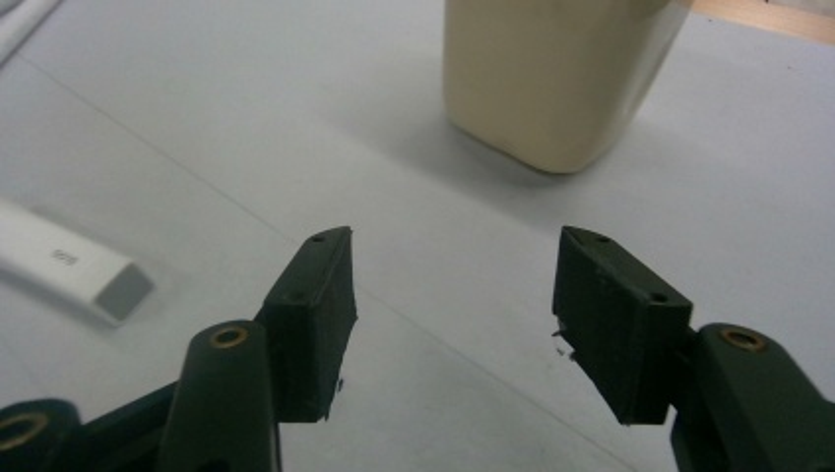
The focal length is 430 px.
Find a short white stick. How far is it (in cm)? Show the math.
Position in the image: (69, 266)
Edge pixels: (51, 292), (81, 234)
Span in pixels = √((81 - 51)² + (292 - 234)²) = 65 px
Actual span ≈ 2.2 cm
Distance = focal length × actual span / span in pixels = 430 × 2.2 / 65 = 14.6 cm
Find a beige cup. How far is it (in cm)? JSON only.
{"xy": [552, 69], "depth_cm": 15.6}
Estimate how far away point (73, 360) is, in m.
0.147
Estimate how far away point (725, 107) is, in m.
0.229
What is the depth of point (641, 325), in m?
0.071
